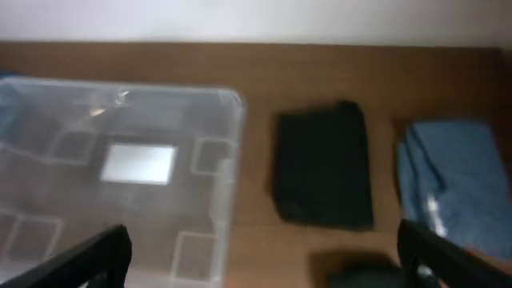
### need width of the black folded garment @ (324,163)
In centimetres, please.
16.2

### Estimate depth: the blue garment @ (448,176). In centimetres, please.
40.8

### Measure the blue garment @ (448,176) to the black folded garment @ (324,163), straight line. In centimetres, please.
19.4

